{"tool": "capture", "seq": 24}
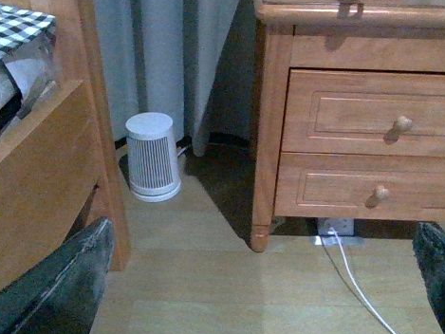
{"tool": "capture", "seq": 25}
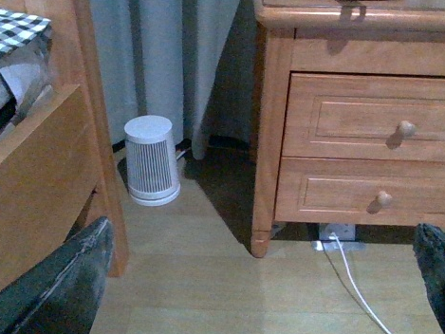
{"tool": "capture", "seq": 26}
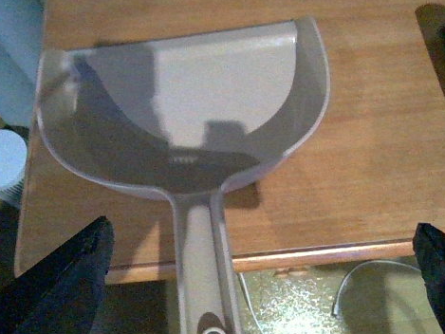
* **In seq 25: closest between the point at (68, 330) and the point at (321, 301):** The point at (68, 330).
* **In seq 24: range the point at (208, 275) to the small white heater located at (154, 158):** 29.8 centimeters.
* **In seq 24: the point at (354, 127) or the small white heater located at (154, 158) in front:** The point at (354, 127).
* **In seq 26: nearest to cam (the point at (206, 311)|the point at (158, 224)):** The point at (206, 311).
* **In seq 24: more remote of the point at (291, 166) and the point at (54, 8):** The point at (291, 166).
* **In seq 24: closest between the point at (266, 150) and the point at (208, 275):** The point at (266, 150).
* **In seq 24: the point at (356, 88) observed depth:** 58.0 centimeters.
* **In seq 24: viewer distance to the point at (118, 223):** 68.9 centimeters.
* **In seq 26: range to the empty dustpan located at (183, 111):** 32.9 centimeters.
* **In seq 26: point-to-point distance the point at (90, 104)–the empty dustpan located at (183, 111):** 8.1 centimeters.
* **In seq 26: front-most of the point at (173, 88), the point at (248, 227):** The point at (248, 227).
